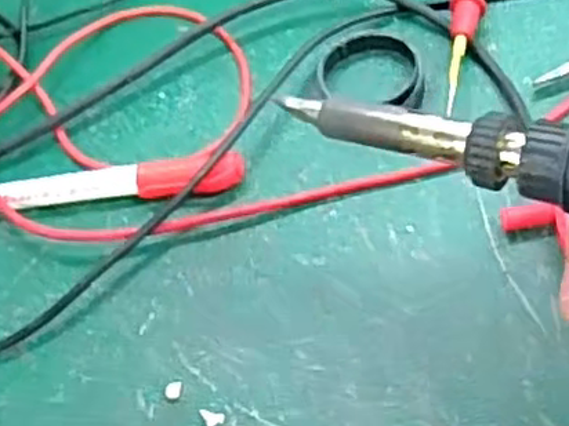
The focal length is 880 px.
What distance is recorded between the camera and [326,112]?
236mm

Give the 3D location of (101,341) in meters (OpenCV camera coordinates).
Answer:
(-0.062, 0.045, 0.328)

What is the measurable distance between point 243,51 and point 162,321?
0.413 ft

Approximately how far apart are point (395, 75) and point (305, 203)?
7.0cm

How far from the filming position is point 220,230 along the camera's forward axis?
0.342 m

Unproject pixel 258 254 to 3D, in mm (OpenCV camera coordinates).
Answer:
(-8, 15, 333)

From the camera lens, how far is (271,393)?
0.304 metres

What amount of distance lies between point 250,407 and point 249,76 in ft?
0.472

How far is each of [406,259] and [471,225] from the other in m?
0.027

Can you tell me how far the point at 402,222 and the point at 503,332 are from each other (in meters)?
0.057

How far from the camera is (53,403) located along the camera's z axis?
319 mm

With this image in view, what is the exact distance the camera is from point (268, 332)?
0.317 meters

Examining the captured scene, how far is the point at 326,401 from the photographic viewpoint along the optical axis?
0.977ft

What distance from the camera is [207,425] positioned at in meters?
0.302

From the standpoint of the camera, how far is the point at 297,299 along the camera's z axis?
0.321 meters

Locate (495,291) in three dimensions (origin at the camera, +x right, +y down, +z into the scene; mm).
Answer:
(75, 28, 304)

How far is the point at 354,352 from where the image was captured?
12.02 inches
